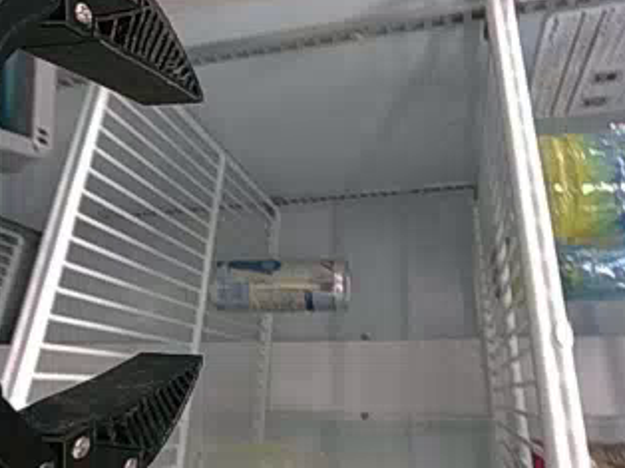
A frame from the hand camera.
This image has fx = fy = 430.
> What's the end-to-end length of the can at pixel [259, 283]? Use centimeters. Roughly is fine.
13 cm.
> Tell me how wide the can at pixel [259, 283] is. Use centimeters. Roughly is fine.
5 cm.
